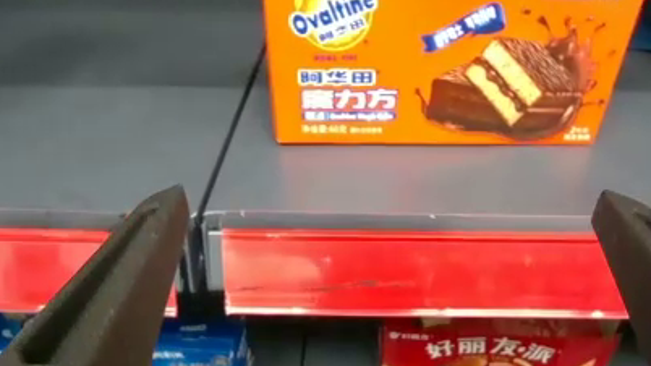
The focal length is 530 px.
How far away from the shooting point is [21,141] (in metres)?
0.313

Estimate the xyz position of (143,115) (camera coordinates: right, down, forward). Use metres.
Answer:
(-0.109, -0.040, 0.331)

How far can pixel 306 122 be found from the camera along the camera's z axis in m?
0.275

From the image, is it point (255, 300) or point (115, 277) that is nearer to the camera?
point (115, 277)

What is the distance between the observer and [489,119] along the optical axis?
0.272 metres

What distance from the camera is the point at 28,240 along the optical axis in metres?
0.247

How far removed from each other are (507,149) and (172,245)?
0.696 ft

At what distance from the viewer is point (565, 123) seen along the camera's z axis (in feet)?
0.898

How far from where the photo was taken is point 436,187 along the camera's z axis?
9.96 inches

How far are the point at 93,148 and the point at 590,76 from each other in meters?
0.266

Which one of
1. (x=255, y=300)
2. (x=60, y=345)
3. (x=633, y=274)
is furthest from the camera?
(x=255, y=300)

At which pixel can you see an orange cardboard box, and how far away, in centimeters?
(454, 29), 24.5 centimeters

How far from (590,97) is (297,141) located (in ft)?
0.502

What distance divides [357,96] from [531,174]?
9.6 cm

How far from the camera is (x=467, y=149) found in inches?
10.96

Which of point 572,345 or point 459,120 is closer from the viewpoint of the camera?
point 459,120

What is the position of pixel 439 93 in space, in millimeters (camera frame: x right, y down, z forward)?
(57, -45, 265)

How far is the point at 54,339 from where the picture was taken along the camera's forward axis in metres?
0.080
